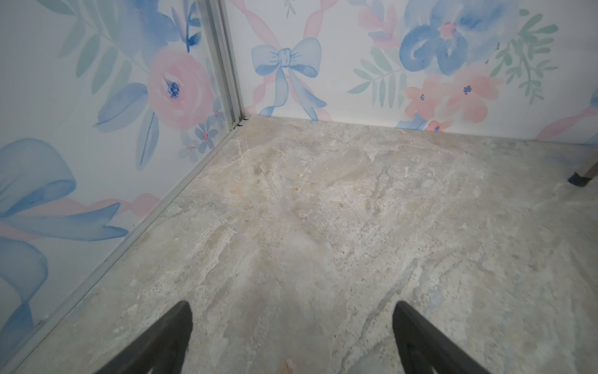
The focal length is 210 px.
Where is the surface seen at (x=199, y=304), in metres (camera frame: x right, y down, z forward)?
(-0.084, 0.093, 0.184)

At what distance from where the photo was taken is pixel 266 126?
41.8cm

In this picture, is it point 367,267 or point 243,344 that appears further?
point 367,267

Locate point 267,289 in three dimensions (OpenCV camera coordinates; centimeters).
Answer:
(-2.5, 8.3, 19.2)

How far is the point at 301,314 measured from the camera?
176mm

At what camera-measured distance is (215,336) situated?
16.7 centimetres

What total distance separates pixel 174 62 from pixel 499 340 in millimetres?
493

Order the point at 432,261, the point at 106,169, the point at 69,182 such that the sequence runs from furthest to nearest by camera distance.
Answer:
the point at 106,169 → the point at 69,182 → the point at 432,261

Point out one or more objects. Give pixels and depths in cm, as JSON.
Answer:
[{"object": "tabletop", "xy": [291, 210], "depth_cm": 25.9}]

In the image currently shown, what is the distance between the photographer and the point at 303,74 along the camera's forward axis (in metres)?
0.421

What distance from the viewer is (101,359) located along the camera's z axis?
159 mm

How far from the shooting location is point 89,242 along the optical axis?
0.253 metres

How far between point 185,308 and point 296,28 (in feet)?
1.433

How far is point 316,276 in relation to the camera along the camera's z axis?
199mm

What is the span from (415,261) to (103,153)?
373 millimetres

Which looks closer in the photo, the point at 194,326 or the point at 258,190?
the point at 194,326

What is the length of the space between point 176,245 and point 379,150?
31.7 cm

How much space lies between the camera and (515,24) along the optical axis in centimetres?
30.6
